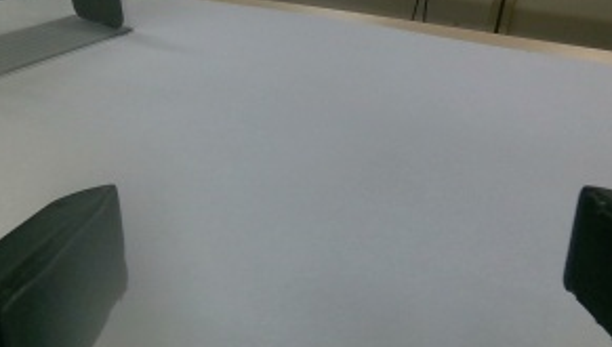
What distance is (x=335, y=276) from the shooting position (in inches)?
7.50

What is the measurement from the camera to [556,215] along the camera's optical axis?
8.66 inches

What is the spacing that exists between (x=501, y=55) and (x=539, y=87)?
0.207ft

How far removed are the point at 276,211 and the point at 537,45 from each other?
382mm

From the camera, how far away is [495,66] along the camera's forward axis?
36.8 centimetres

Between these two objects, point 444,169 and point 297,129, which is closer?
point 444,169

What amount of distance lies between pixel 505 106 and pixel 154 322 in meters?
0.26

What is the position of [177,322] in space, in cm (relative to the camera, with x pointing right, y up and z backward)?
(-4.8, -5.6, -17.2)

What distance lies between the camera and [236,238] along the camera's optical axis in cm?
20.8

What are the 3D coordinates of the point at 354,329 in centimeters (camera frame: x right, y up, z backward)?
(1.8, -5.8, -17.0)

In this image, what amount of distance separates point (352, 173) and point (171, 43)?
25.8 centimetres

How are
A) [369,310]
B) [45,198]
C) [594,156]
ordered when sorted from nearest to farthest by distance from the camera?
[369,310] → [45,198] → [594,156]

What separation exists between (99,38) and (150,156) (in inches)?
8.64

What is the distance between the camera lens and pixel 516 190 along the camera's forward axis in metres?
0.24

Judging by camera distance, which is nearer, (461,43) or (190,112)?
(190,112)

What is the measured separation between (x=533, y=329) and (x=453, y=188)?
0.283 ft

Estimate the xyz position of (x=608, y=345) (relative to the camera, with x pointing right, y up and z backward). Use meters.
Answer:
(0.107, -0.061, -0.162)

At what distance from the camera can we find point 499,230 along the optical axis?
21.1 cm

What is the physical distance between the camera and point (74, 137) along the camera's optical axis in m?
0.28

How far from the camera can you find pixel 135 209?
22.6 cm

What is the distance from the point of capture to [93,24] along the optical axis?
41.0cm

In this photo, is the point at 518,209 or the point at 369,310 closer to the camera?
the point at 369,310

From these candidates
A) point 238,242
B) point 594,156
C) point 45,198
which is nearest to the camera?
point 238,242
